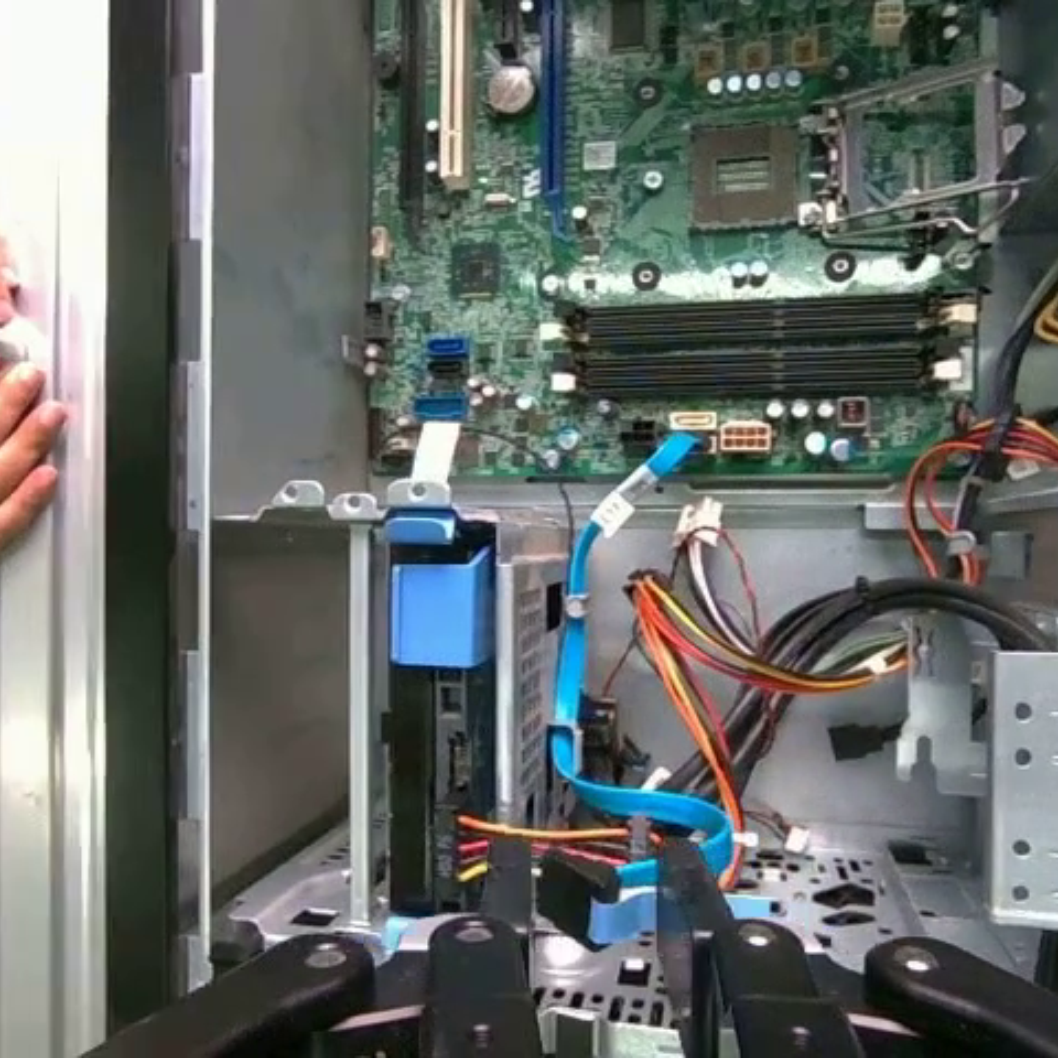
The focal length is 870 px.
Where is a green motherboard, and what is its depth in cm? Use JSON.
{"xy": [717, 221], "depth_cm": 34.0}
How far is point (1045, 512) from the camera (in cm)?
25.2
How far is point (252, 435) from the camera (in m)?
0.296
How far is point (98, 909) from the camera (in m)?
0.431
